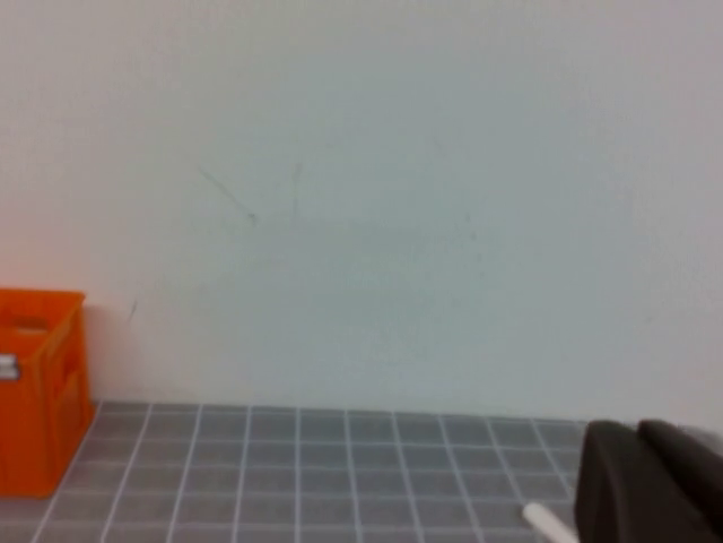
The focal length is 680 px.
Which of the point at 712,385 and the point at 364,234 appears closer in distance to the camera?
the point at 364,234

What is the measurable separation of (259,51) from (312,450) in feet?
1.164

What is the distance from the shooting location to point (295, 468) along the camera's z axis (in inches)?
24.00

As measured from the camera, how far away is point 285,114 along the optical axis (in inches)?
23.17

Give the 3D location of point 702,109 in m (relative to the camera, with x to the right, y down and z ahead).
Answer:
(0.303, -0.157, 0.612)

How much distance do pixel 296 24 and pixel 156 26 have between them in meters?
0.112

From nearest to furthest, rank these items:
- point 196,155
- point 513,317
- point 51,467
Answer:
point 51,467
point 196,155
point 513,317

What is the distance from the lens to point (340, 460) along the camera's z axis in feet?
2.054

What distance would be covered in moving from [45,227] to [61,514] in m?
0.246

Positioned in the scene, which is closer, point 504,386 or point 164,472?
point 164,472

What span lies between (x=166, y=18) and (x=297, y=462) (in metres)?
0.391

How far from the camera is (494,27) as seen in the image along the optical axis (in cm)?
57.4

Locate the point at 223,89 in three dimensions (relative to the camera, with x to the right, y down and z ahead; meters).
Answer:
(-0.114, -0.165, 0.578)

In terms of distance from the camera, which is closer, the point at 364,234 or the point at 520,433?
the point at 364,234

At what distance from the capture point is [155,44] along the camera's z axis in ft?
1.844

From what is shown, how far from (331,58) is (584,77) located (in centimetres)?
21.8

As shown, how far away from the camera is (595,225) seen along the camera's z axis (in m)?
0.646

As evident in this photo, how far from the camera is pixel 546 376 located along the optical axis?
0.704 m

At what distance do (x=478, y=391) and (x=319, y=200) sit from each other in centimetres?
26.0

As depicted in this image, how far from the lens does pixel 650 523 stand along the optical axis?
0.082m

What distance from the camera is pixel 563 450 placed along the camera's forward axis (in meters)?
0.674

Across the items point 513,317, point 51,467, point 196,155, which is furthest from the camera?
point 513,317

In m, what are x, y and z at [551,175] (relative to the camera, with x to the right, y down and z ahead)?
(0.175, -0.100, 0.625)
